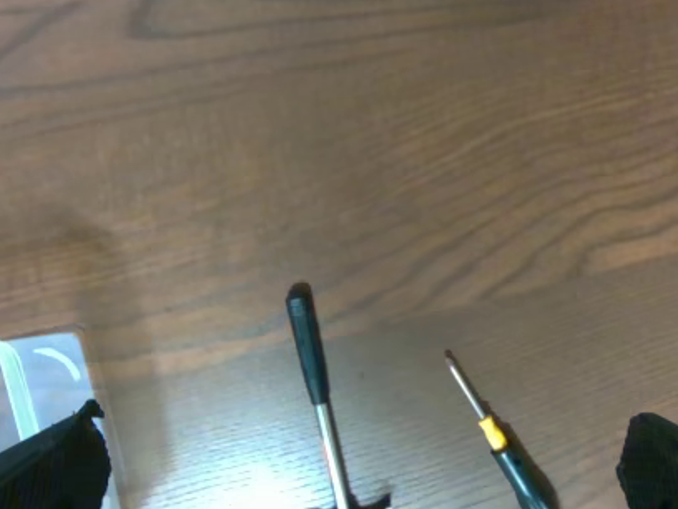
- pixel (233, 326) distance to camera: 40.3 centimeters
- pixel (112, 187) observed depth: 40.8 centimeters
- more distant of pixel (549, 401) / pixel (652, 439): Pixel (549, 401)
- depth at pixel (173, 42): 40.5 centimeters
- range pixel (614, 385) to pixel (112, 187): 40.0 centimeters
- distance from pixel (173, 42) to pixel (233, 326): 21.6 centimeters
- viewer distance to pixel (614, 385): 38.7 centimeters
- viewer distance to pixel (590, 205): 38.8 centimeters
